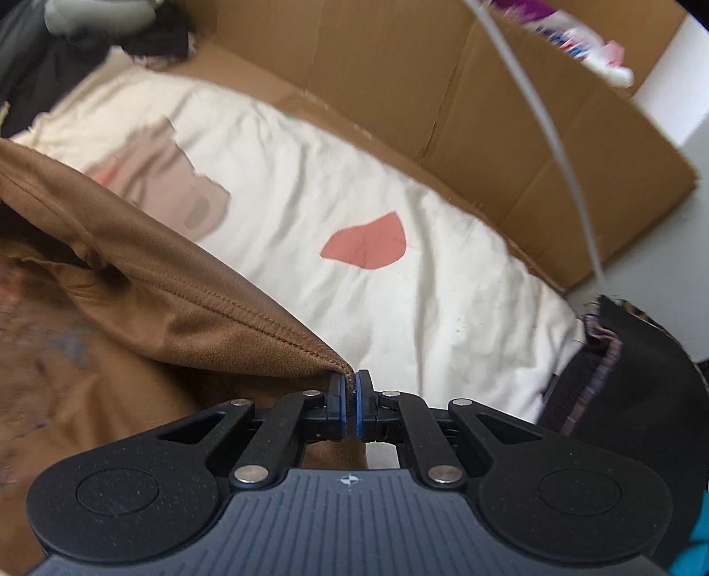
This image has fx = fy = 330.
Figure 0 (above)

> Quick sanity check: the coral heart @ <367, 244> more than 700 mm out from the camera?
No
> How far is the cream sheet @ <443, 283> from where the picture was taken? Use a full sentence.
The camera is separated from the cream sheet @ <443, 283> by 283 mm.
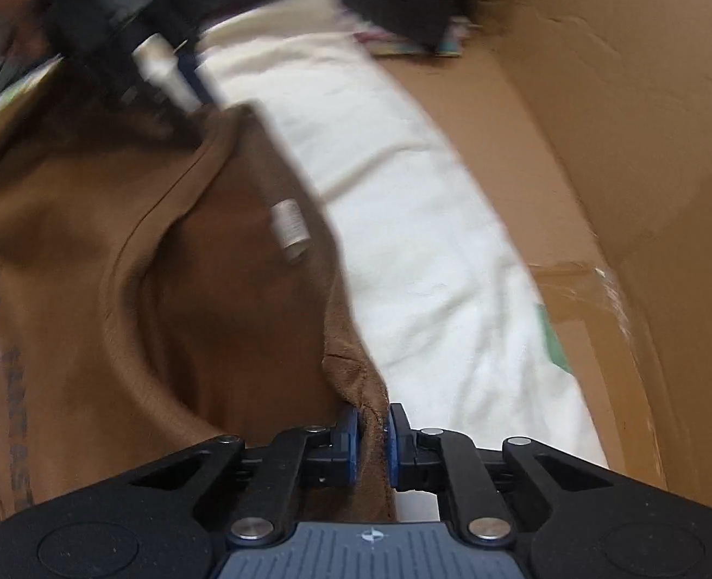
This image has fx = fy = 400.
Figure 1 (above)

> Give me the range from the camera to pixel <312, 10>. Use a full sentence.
In camera coordinates, pixel <312, 10> has a depth of 313 mm.
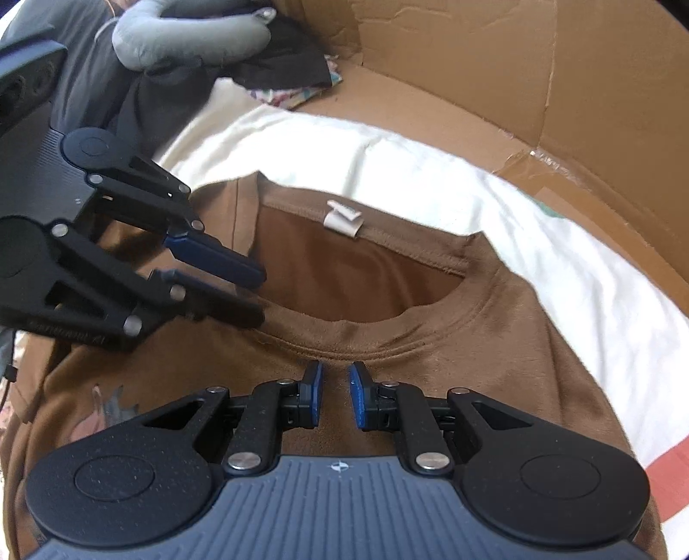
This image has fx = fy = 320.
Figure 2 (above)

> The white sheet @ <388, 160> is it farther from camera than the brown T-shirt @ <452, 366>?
Yes
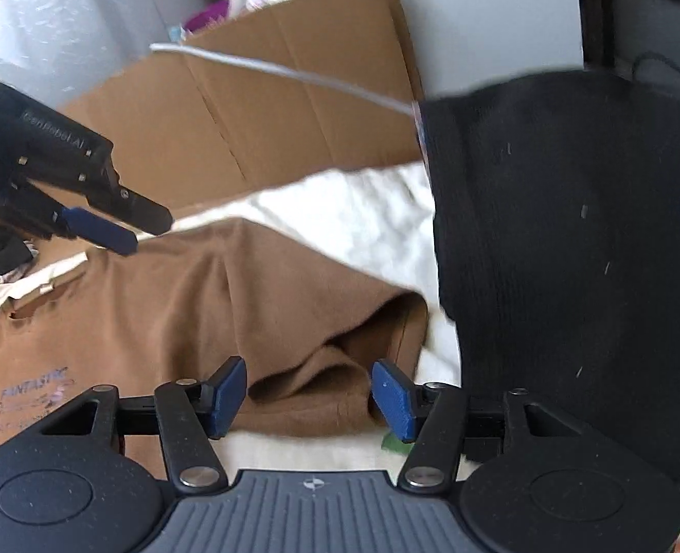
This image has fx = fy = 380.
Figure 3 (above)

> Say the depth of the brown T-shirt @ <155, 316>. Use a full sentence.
The distance between the lens and the brown T-shirt @ <155, 316> is 318 mm.
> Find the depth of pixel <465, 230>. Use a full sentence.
In this image, the depth of pixel <465, 230> is roughly 179 mm.
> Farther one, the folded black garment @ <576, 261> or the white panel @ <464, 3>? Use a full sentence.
Depth comparison of the folded black garment @ <576, 261> and the white panel @ <464, 3>: the farther is the white panel.
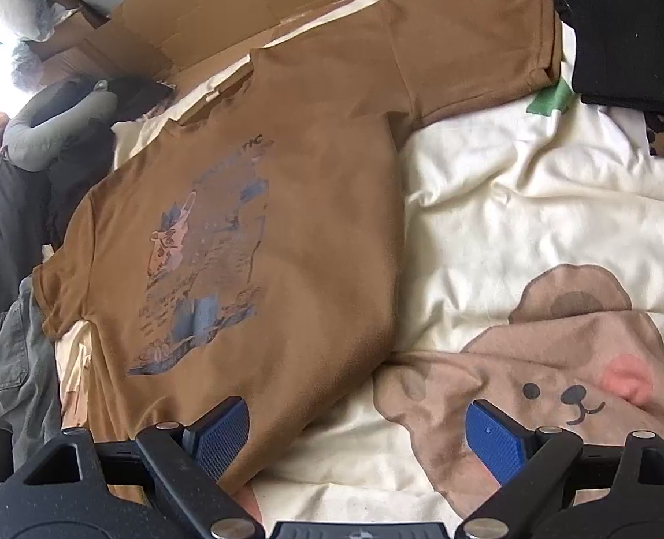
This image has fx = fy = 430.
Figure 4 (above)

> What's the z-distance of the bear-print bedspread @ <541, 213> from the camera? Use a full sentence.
The depth of the bear-print bedspread @ <541, 213> is 276 mm.
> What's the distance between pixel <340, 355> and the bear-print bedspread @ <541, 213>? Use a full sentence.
The Euclidean distance from pixel <340, 355> to the bear-print bedspread @ <541, 213> measures 176 mm.
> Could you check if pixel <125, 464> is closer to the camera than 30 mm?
No
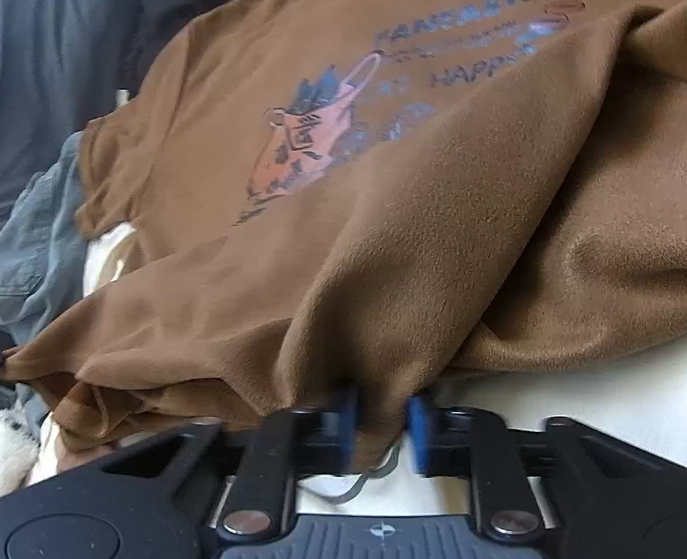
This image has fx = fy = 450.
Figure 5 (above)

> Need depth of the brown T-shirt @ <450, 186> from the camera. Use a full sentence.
The z-distance from the camera to the brown T-shirt @ <450, 186> is 124 mm.
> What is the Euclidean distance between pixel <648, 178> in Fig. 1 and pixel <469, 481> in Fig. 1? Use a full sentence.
In the real scene, pixel <648, 178> in Fig. 1 and pixel <469, 481> in Fig. 1 are separated by 241 mm, point to point.
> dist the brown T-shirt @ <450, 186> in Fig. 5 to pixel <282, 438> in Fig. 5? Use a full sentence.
The brown T-shirt @ <450, 186> in Fig. 5 and pixel <282, 438> in Fig. 5 sit about 82 mm from each other.
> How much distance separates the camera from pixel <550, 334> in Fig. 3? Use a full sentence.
The picture puts pixel <550, 334> in Fig. 3 at a depth of 147 mm.
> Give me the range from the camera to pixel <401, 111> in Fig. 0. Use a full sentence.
The camera is separated from pixel <401, 111> in Fig. 0 by 332 mm.
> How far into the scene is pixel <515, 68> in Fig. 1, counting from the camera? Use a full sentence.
Pixel <515, 68> in Fig. 1 lies at roughly 354 mm from the camera.
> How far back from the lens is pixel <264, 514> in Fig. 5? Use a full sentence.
From the lens, pixel <264, 514> in Fig. 5 is about 58 mm away.
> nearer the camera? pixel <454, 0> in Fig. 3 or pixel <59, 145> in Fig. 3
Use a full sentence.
Of the two, pixel <454, 0> in Fig. 3 and pixel <59, 145> in Fig. 3, the one nearest the camera is pixel <59, 145> in Fig. 3.
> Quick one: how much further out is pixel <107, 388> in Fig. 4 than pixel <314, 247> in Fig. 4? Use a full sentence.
Subtracting the depth of pixel <314, 247> in Fig. 4 from that of pixel <107, 388> in Fig. 4 gives 119 mm.
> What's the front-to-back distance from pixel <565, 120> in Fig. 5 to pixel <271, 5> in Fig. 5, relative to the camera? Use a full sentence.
From the camera, pixel <271, 5> in Fig. 5 is more distant than pixel <565, 120> in Fig. 5 by 273 mm.
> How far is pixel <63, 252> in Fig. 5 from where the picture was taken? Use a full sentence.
From where the picture was taken, pixel <63, 252> in Fig. 5 is about 452 mm away.
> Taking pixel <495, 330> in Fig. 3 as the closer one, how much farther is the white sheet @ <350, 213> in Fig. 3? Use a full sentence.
From the camera, the white sheet @ <350, 213> in Fig. 3 is more distant than pixel <495, 330> in Fig. 3 by 181 mm.
